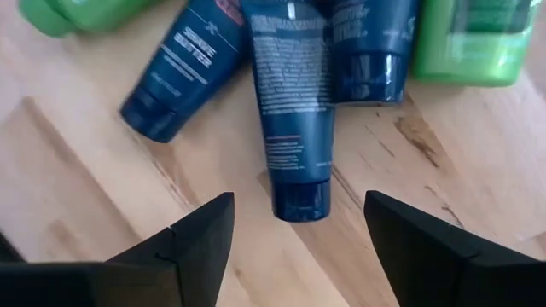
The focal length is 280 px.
Operator: Homework: in the wrist camera image, how far above or below the gripper axis is the navy tube at 293,101 (centimetres)? Just the number. Use signs: + is up.
Robot: 3.6
Operator: how much further does the gripper need to advance to be level with the navy tube at 293,101
Give it in centimetres. Just the number.
Robot: 1.8
